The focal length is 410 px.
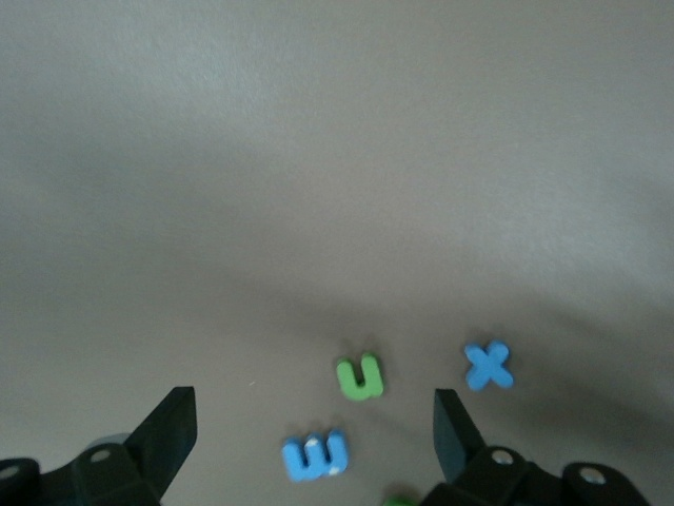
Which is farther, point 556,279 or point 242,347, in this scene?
point 242,347

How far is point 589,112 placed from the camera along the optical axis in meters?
0.21

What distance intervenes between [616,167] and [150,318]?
10.68 inches

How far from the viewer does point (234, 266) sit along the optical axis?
234mm

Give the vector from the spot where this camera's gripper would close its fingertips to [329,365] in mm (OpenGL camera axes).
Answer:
(4, 0, -73)

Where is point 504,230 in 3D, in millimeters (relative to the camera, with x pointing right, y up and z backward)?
(88, 15, -218)

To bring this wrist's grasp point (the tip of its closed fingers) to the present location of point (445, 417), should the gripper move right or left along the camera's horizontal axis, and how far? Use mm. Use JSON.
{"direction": "right", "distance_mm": 45}

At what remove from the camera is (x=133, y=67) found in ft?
0.73

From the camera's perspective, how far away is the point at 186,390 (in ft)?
0.48

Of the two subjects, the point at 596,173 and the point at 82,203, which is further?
the point at 82,203

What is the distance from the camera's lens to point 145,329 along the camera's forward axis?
0.799 feet

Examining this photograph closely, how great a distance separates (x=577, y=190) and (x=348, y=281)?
130 mm

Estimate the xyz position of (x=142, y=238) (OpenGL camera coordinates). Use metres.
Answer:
(-0.115, 0.011, -0.236)

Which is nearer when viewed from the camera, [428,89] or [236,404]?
[428,89]

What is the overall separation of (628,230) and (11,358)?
1.207 ft

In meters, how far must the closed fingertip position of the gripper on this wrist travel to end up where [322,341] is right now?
0.07

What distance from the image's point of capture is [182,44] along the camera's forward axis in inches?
8.62

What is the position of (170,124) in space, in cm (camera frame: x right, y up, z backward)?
(-9.5, 7.4, -22.6)

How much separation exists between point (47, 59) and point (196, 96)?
0.09 m

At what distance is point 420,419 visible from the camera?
0.777 ft

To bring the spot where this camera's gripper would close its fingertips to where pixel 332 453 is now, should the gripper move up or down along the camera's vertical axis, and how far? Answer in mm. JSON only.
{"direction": "down", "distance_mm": 52}

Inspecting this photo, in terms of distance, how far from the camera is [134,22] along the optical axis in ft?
0.72

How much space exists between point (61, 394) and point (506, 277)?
278 mm

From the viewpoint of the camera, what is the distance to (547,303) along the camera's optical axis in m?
0.22
